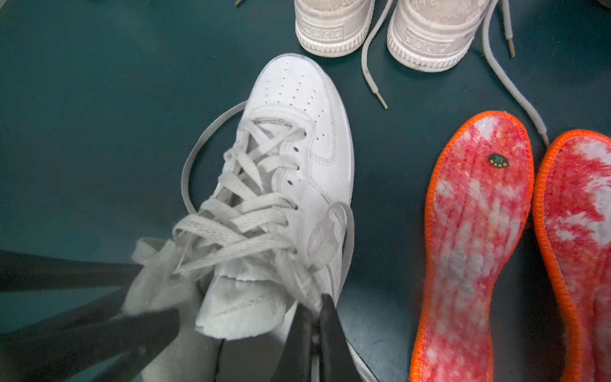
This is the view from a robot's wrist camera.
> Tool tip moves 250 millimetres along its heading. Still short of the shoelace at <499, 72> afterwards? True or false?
False
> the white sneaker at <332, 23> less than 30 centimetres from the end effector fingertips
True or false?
True
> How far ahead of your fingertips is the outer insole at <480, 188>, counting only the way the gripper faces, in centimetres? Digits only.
10.0
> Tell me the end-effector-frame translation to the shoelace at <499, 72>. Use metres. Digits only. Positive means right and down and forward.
(+0.179, -0.089, +0.172)
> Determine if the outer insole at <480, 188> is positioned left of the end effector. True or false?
False
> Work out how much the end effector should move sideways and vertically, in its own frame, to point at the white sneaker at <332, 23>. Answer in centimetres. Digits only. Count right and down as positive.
(+1.5, -12.8)
